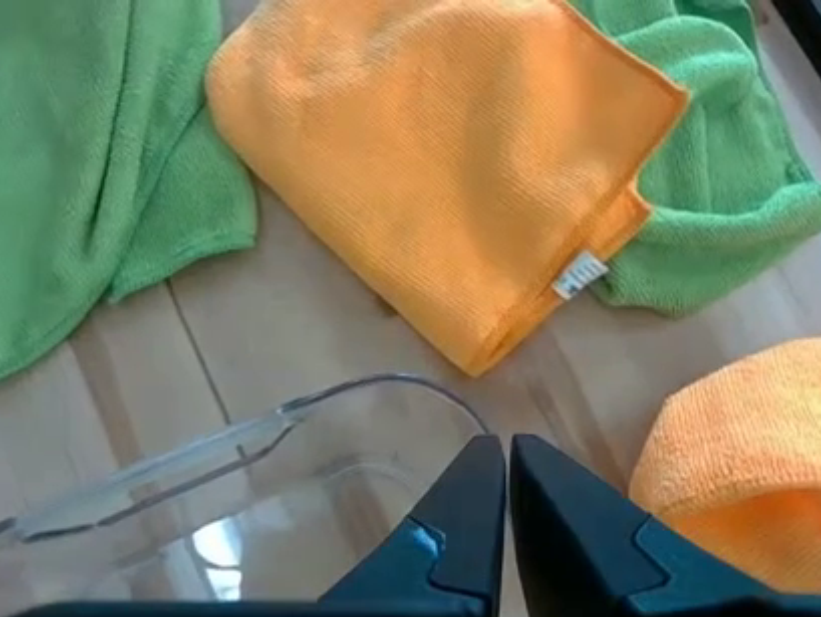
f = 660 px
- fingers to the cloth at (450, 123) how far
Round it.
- around 21cm
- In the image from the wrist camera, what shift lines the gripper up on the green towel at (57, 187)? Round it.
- 17cm left, then 3cm up
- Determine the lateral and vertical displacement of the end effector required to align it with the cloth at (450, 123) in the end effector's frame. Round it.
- 1cm left, then 5cm up
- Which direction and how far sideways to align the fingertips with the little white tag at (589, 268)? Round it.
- 4cm right
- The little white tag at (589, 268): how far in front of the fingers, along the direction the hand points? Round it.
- around 17cm
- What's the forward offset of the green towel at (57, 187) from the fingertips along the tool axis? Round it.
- around 18cm
